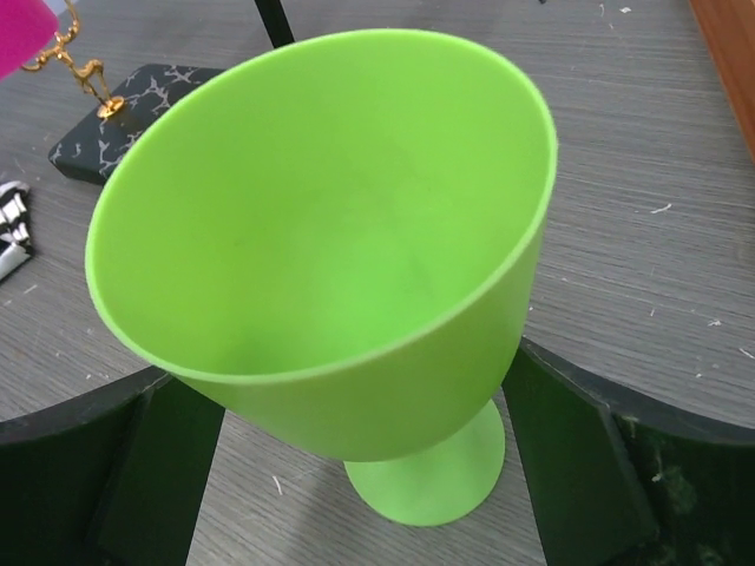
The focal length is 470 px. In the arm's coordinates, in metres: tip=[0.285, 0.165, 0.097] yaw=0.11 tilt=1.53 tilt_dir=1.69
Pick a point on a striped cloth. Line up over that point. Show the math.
Striped cloth: at (17, 250)
Going straight down, the gripper lands at: (366, 347)
Error right in the image ≈ -0.275 m
Error up in the image ≈ 0.148 m
Image right, in the arm's axes = (cos(yaw), sin(yaw)) = (cos(0.11), sin(0.11)) = (0.994, 0.110)
Image up, in the arm's axes = (-sin(yaw), cos(yaw)) = (-0.110, 0.994)
Move = error right × image right + error up × image up = -0.275 × (0.994, 0.110) + 0.148 × (-0.110, 0.994) = (-0.290, 0.117) m
Goal = tip + move = (0.285, 0.165) + (-0.290, 0.117) = (-0.005, 0.282) m
Distance to move = √((-0.290)² + 0.117²) = 0.313 m
Lined up before the move (within 0.02 m)? 0.313 ≥ 0.02, so no
